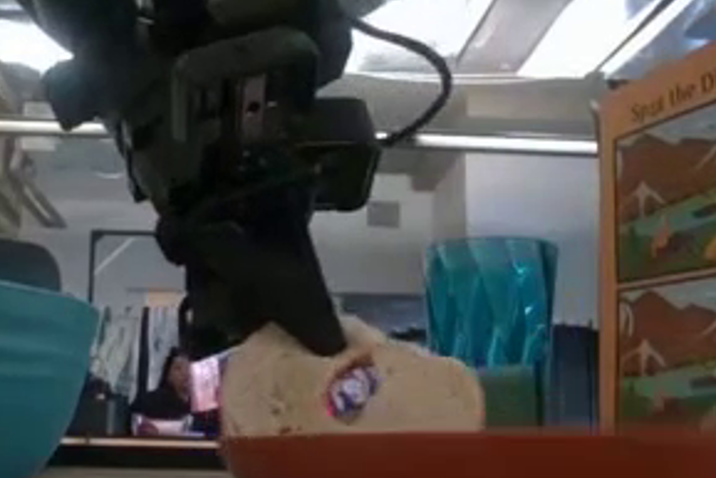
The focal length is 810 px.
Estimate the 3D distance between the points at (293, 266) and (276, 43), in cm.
8.7
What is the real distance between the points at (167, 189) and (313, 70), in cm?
8.3
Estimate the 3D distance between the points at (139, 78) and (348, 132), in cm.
10.3
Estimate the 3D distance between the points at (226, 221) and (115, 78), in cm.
11.5
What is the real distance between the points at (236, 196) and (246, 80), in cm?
4.9
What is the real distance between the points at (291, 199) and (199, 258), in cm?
6.0
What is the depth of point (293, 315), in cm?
32.5
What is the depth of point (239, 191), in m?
0.325
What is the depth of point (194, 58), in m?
0.289
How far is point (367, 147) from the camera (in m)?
0.381
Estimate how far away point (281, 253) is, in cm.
33.7
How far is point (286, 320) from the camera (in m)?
0.329
